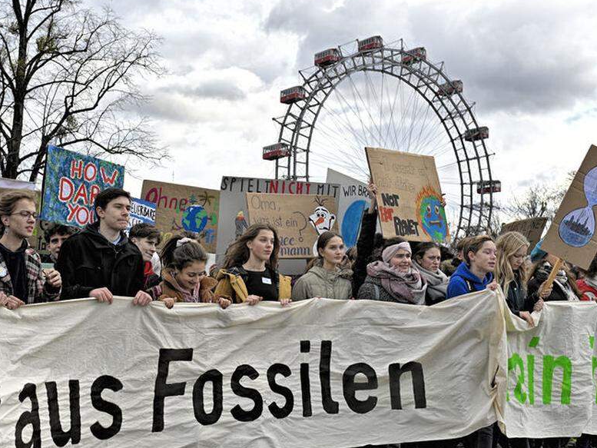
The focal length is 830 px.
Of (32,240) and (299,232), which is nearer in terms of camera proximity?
(299,232)

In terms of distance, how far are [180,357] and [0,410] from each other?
1.08 meters

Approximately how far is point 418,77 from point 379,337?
31.3 m

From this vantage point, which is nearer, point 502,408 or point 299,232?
point 502,408

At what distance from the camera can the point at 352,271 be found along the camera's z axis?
5961mm

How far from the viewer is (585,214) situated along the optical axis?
20.2 ft

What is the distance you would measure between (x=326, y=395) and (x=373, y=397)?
12.4 inches

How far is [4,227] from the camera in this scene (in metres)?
4.43

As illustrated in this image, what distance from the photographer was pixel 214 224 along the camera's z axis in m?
10.8

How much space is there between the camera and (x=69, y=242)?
4.53 metres

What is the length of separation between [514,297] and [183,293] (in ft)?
7.56

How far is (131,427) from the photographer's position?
4.22 m

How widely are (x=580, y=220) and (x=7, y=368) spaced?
4.16 meters

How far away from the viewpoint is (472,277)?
5.57 metres

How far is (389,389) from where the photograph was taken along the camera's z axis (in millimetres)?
5180

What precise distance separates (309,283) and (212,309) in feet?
3.58

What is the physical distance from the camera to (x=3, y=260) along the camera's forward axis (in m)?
4.23

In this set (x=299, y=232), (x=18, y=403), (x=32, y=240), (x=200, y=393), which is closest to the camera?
(x=18, y=403)

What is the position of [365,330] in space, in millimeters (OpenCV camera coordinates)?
(415, 661, 5211)

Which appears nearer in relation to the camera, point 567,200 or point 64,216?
point 567,200

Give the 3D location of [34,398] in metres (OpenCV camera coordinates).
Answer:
(-1.25, 0.82, 3.84)

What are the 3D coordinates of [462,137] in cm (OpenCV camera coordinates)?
(745, -391, 3847)

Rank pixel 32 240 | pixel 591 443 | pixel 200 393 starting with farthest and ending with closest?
1. pixel 32 240
2. pixel 591 443
3. pixel 200 393
